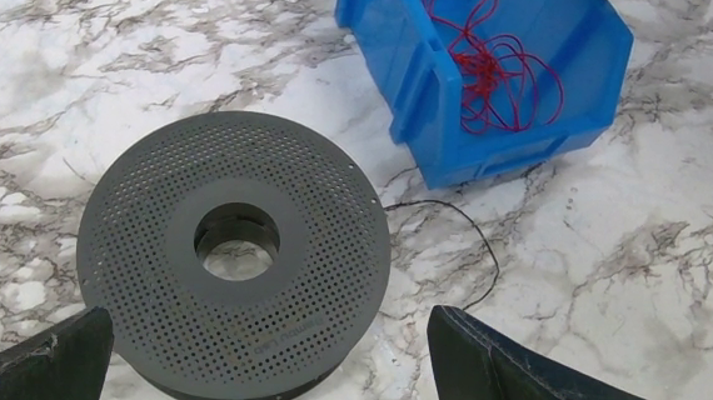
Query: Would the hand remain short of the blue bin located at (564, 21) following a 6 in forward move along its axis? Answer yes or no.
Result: yes
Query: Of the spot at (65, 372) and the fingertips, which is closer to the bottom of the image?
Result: the spot at (65, 372)
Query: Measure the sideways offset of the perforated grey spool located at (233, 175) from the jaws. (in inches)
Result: 1.4 in left
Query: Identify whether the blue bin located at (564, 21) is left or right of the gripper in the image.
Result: right
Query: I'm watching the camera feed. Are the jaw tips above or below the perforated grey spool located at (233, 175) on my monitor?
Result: below
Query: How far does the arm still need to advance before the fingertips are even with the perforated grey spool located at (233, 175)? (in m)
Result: 0.192 m
